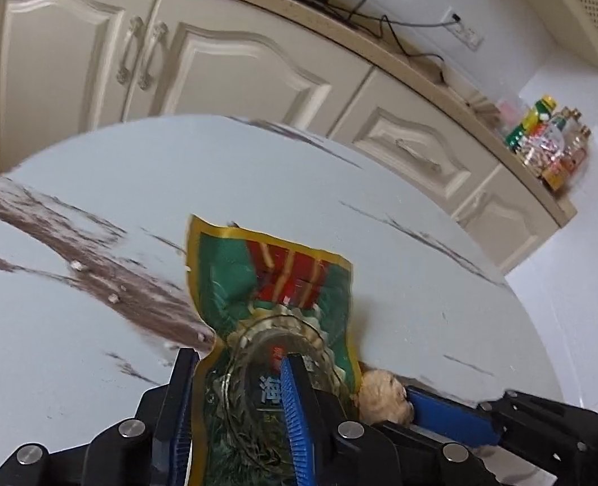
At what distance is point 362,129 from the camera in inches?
28.45

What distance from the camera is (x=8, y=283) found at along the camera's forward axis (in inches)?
4.06

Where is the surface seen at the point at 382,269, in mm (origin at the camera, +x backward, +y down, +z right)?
(-239, 17, 57)

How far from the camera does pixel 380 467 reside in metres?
0.061

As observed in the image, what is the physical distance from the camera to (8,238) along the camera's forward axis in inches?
4.48

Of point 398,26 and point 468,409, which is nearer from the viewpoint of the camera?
point 468,409

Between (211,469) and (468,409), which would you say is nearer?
(211,469)

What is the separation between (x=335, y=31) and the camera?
1.858ft

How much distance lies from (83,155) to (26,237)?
0.218 feet

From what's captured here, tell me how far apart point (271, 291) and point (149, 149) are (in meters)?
0.126

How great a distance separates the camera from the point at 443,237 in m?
0.340

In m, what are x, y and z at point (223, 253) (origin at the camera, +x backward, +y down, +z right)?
(-0.131, 0.004, -0.028)

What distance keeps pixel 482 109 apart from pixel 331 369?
1231mm

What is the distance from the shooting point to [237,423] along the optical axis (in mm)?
105

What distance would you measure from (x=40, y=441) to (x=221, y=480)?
0.061m

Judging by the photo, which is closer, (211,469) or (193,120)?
(211,469)

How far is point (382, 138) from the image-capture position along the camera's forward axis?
74.1cm

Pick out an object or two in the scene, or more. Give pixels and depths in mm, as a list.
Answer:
- green foil packet [273, 375]: 119 mm
